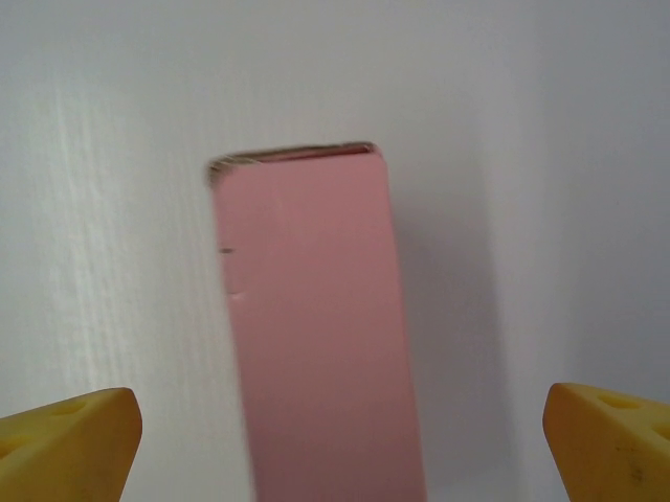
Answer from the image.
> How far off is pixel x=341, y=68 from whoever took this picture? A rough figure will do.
Estimated at 19 cm.
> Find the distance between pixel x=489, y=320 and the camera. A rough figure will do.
Maybe 20 cm.
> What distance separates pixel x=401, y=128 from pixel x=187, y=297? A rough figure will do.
~12 cm
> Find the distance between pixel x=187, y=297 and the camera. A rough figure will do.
18 cm, roughly.
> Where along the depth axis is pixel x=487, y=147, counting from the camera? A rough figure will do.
About 20 cm from the camera.
